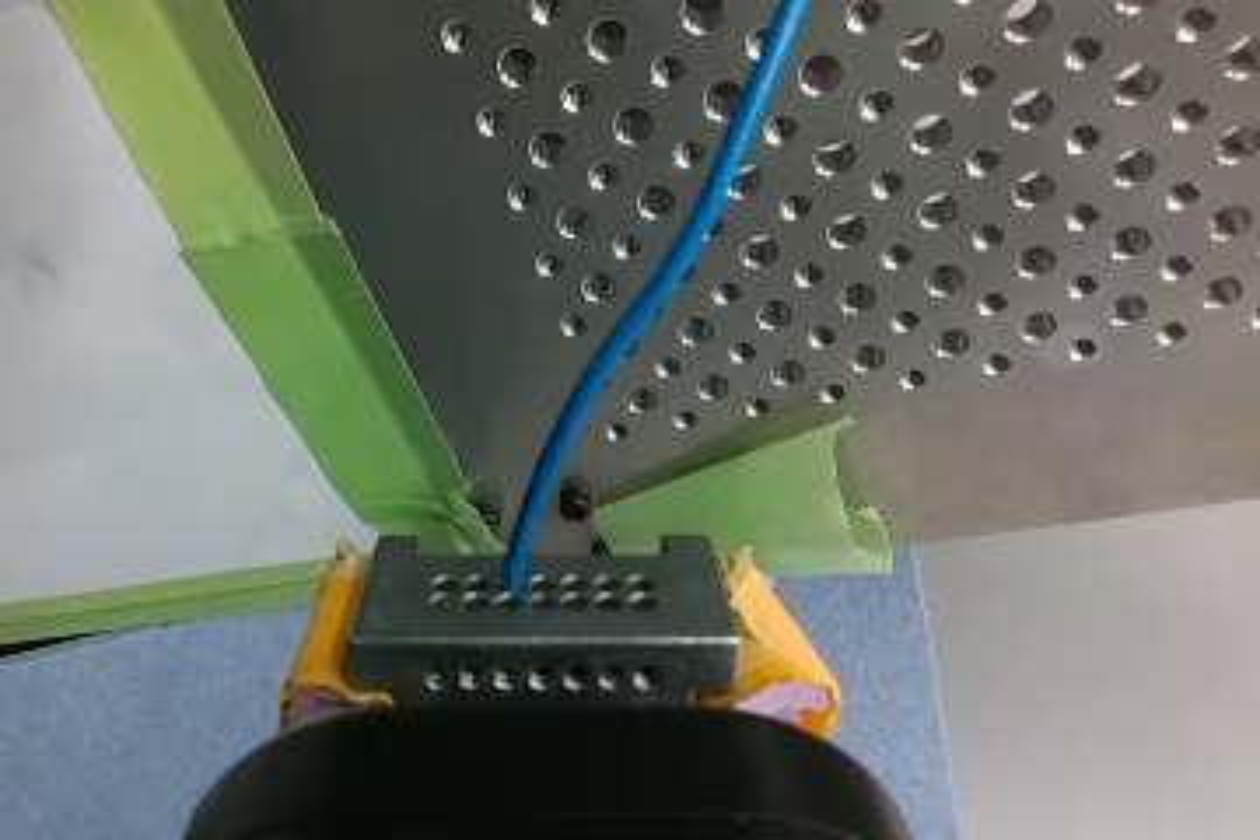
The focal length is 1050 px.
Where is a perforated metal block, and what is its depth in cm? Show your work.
Location: (614, 635)
Edge pixels: (358, 619), (729, 619)
Size in pixels = 729 − 358 = 371 px
Physical size ≈ 3.9 cm
Distance = focal length × physical size ÷ size in pixels = 1050 × 3.9 ÷ 371 = 11.0 cm
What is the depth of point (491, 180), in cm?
24.9
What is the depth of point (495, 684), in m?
0.110
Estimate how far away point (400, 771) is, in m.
0.085
